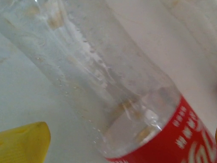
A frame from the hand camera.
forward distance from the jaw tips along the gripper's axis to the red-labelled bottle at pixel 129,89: 49 millimetres.
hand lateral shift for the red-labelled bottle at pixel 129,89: Left by 2 millimetres.
